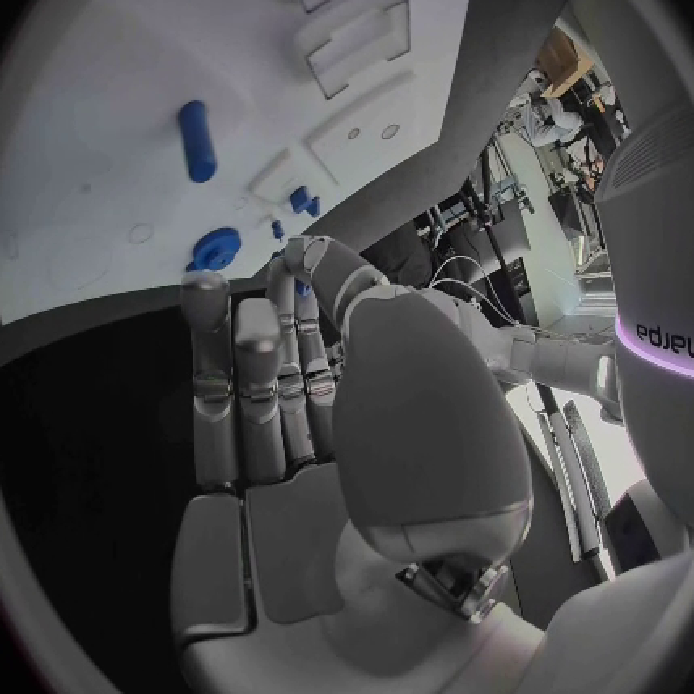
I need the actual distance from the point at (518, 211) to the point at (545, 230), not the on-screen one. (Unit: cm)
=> 170.8 cm
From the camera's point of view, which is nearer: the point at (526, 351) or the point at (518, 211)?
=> the point at (526, 351)
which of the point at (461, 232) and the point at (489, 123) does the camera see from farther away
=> the point at (461, 232)
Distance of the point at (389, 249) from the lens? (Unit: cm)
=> 134.5 cm
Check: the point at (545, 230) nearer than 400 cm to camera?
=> yes
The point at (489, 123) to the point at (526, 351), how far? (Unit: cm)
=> 39.3 cm
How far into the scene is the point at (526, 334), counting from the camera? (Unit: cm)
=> 40.5 cm
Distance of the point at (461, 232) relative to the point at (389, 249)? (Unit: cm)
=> 64.0 cm
